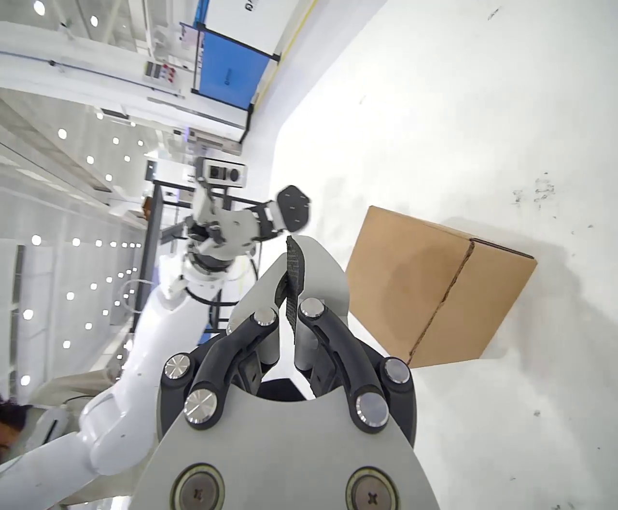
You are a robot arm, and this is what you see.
(1) Depth of the carton at <435, 293> from the viewer? Measure in cm.
Solution: 12.4
(2) Depth of the point at <504, 70> from the viewer? Measure in cm.
Solution: 16.8
(3) Depth of the point at <509, 16> from the viewer? Measure in cm.
Solution: 16.3
(4) Depth of the point at <418, 22> from the viewer? Measure in cm.
Solution: 25.4
(5) Depth of the point at <308, 135> from the viewer? Measure in cm.
Solution: 50.0
(6) Depth of the point at <500, 152> from the viewer? Measure in cm.
Solution: 16.8
